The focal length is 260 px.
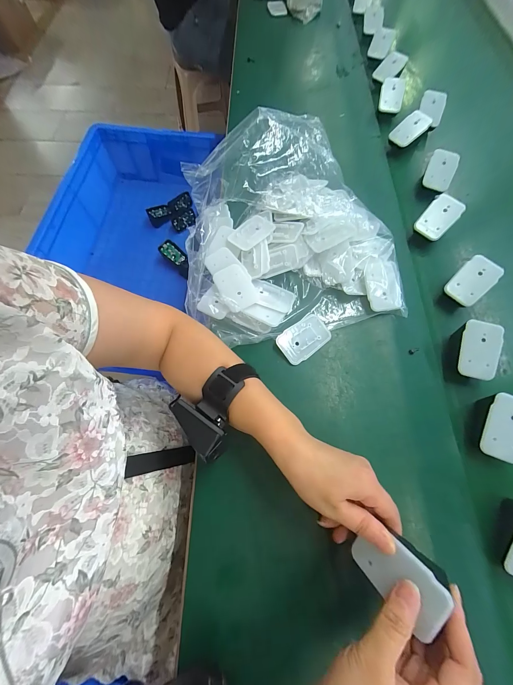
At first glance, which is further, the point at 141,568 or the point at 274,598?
the point at 141,568

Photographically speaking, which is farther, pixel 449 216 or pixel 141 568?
pixel 449 216

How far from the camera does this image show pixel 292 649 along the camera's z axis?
246 millimetres

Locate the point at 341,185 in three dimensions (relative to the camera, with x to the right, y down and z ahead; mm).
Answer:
(133, -246, 416)

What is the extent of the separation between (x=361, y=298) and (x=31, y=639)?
43.4 cm

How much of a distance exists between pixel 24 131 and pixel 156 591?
2.029m

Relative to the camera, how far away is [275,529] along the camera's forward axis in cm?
28.2

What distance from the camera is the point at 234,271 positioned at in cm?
36.8

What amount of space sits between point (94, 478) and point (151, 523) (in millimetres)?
146

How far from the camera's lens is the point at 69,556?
19.4 cm

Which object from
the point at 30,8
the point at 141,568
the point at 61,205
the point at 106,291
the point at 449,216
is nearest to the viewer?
the point at 106,291

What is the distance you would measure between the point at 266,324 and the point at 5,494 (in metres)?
0.275

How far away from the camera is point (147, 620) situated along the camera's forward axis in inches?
13.16

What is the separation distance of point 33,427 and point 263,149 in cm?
39.8

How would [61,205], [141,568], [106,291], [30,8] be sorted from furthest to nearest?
1. [30,8]
2. [61,205]
3. [141,568]
4. [106,291]

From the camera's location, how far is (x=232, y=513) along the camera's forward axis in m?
0.284

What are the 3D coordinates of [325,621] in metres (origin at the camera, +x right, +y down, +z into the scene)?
(0.067, 0.268, 0.254)

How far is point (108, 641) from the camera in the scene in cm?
29.6

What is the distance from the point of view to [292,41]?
62.3 cm

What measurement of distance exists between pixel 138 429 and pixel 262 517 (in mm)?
190

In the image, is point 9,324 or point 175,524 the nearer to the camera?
point 9,324

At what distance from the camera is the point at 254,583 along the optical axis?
26.5 cm

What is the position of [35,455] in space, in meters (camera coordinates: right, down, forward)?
(-0.137, 0.069, 0.163)
